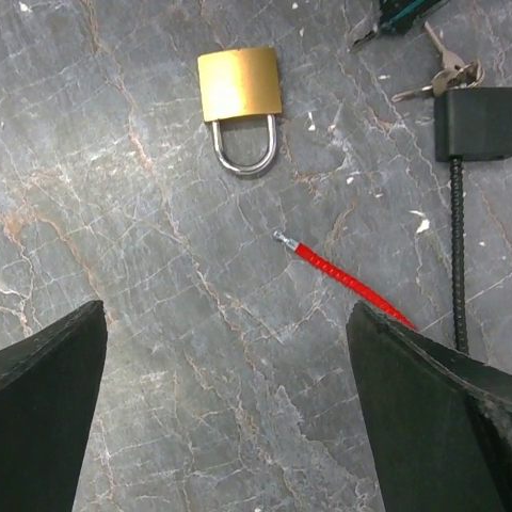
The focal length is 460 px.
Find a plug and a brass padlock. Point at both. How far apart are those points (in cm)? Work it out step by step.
Plug: pixel (475, 116), depth ≈ 20.6 cm
Brass padlock: pixel (239, 72), depth ≈ 21.0 cm
Gap in the image plane ≈ 10.8 cm
Depth gap = 21.0 - 20.6 = 0.4 cm
Distance = sqrt(gap in the image plane^2 + depth gap^2) = sqrt(10.8^2 + 0.4^2) = 10.8 cm
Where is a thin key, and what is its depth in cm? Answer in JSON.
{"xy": [452, 63], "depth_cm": 22.1}
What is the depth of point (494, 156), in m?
0.21
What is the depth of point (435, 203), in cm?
22.4
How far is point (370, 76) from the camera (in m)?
0.22
